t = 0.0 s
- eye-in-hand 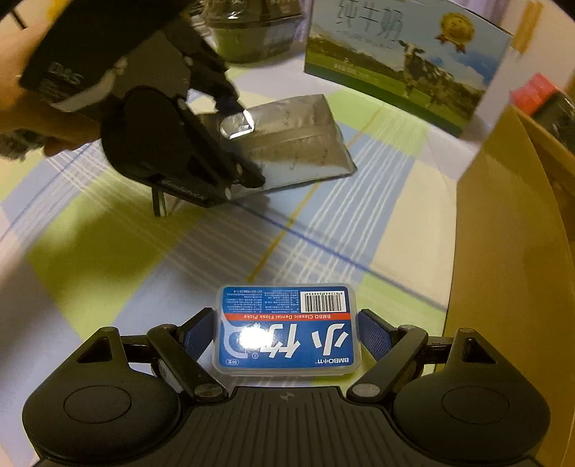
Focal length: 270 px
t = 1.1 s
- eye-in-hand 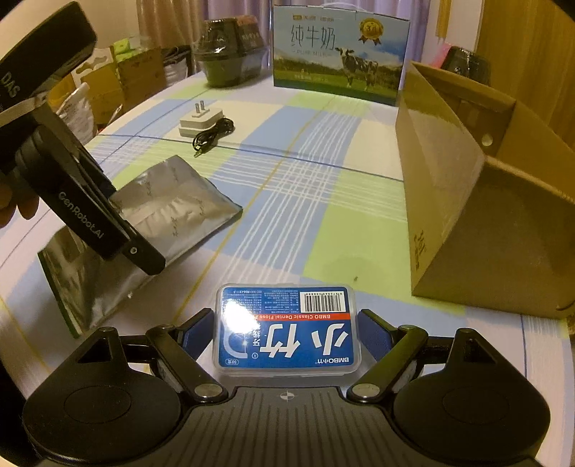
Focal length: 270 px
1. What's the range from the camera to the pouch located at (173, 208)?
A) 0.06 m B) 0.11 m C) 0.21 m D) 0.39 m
C) 0.21 m
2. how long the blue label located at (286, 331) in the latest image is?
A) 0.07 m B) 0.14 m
A) 0.07 m
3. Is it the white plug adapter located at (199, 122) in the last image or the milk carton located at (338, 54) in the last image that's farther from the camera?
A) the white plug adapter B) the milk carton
B) the milk carton
